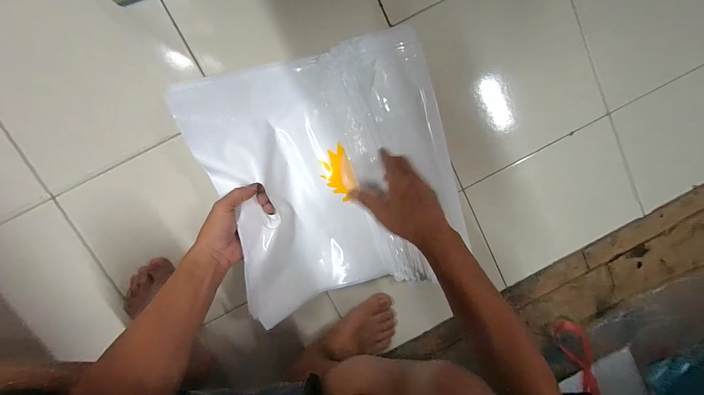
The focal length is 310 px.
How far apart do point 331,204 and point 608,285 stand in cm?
54.1

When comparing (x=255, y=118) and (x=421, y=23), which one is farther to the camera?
(x=421, y=23)

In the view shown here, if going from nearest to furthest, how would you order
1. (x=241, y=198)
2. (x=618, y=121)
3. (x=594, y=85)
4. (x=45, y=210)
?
(x=241, y=198) < (x=45, y=210) < (x=594, y=85) < (x=618, y=121)

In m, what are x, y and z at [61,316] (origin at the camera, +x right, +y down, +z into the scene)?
(-0.472, 0.194, 0.499)

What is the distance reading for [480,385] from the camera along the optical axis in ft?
0.783

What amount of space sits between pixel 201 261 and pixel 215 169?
0.130m

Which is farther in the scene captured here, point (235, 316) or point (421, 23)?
point (421, 23)

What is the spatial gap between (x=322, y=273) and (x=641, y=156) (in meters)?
0.787

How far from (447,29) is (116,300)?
783mm

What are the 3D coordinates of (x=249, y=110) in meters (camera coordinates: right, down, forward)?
(-0.149, -0.127, 0.448)

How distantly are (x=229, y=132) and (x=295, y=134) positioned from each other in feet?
0.324

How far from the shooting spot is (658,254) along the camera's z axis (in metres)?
0.575

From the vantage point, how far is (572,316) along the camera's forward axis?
0.579 metres

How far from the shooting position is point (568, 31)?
53.0cm

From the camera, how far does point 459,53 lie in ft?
2.068

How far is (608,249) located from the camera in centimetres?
57.7

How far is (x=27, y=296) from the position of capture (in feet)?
1.611

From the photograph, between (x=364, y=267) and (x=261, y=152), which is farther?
(x=364, y=267)

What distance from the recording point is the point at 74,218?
48.5 centimetres

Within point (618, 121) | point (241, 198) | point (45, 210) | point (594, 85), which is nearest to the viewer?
point (241, 198)

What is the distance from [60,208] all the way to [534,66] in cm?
84.6

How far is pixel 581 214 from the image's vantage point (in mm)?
581

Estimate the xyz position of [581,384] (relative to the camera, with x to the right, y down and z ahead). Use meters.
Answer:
(0.448, 0.365, 0.599)
